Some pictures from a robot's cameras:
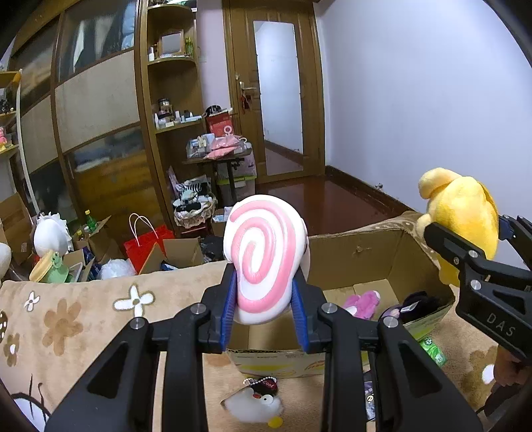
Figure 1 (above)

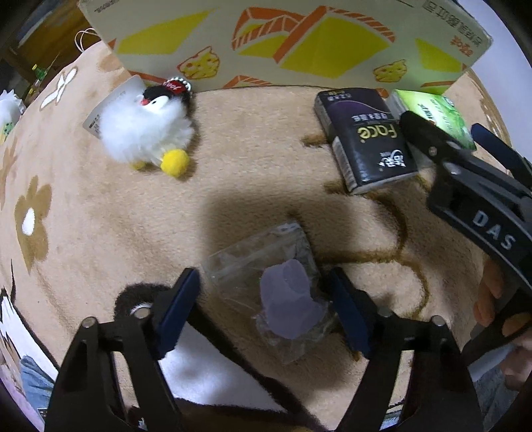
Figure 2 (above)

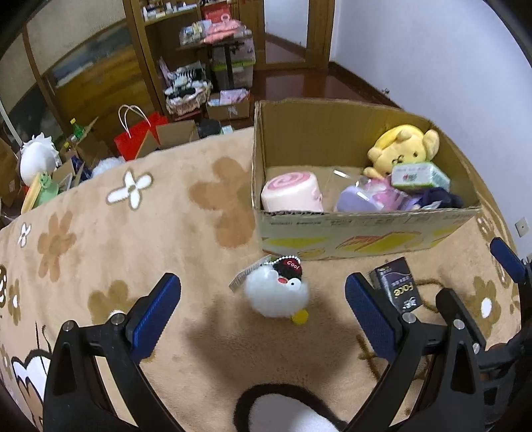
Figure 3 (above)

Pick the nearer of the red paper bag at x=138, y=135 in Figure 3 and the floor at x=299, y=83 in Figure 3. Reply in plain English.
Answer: Between the floor at x=299, y=83 in Figure 3 and the red paper bag at x=138, y=135 in Figure 3, the nearer to the camera turns out to be the red paper bag.
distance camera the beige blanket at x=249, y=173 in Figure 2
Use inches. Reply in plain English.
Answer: In camera coordinates, the beige blanket at x=249, y=173 in Figure 2 has a depth of 4.6 inches.
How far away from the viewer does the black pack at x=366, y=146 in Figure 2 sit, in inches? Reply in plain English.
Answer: Measured from the camera, the black pack at x=366, y=146 in Figure 2 is 3.7 inches away.
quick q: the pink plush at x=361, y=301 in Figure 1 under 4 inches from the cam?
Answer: no
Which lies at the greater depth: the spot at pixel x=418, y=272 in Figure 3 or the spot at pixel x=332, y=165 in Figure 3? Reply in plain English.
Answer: Comparing the spot at pixel x=418, y=272 in Figure 3 with the spot at pixel x=332, y=165 in Figure 3, the object at greater depth is the spot at pixel x=332, y=165 in Figure 3.
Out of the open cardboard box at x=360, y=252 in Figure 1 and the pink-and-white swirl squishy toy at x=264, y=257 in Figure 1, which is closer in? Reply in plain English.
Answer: Between the pink-and-white swirl squishy toy at x=264, y=257 in Figure 1 and the open cardboard box at x=360, y=252 in Figure 1, the nearer to the camera turns out to be the pink-and-white swirl squishy toy.
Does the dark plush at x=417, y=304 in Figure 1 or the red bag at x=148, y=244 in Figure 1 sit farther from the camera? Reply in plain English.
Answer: Of the dark plush at x=417, y=304 in Figure 1 and the red bag at x=148, y=244 in Figure 1, the one with the larger depth is the red bag.
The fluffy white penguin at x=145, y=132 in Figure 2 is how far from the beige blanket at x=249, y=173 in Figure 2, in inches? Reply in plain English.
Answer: From the beige blanket at x=249, y=173 in Figure 2 to the fluffy white penguin at x=145, y=132 in Figure 2 it is 2.4 inches.
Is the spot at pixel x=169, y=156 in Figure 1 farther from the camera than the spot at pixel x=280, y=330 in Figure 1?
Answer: yes
